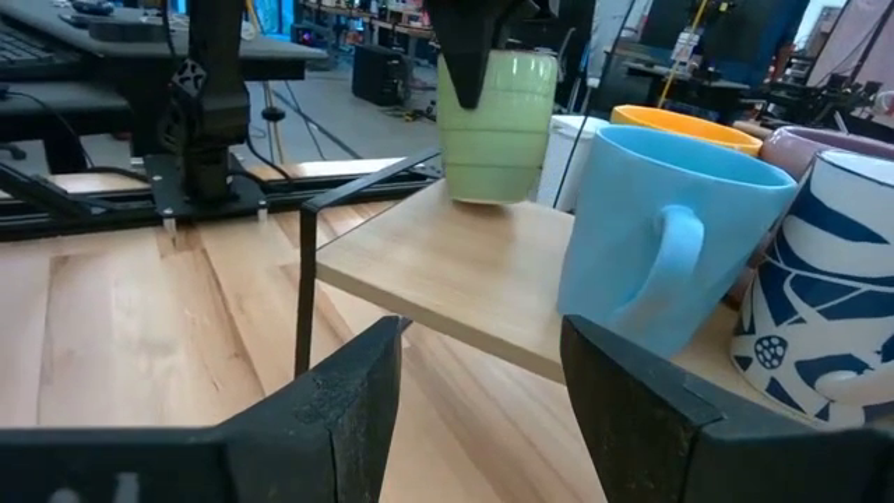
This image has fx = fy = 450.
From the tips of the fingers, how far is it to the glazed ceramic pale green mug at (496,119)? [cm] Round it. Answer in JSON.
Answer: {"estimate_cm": 22}
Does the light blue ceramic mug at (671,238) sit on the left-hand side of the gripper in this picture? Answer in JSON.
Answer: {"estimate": false}
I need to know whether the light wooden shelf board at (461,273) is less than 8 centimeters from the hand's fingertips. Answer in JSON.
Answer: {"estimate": false}
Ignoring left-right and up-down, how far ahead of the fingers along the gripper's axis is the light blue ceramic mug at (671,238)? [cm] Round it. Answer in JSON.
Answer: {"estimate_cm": 6}
